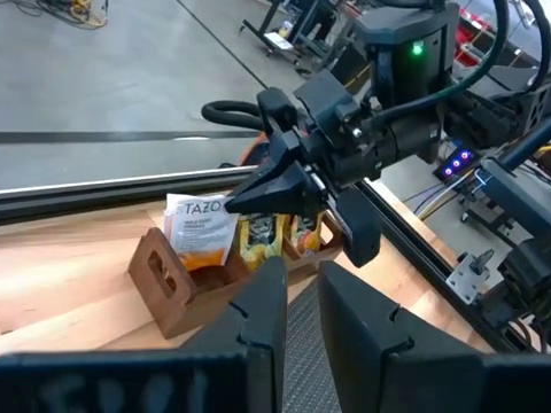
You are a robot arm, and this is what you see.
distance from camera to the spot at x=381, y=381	63 millimeters
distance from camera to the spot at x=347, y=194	294 millimeters
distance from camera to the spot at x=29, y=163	1498 millimeters
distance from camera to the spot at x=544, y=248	529 millimeters
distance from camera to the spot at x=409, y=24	275 millimeters
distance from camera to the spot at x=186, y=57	3090 millimeters
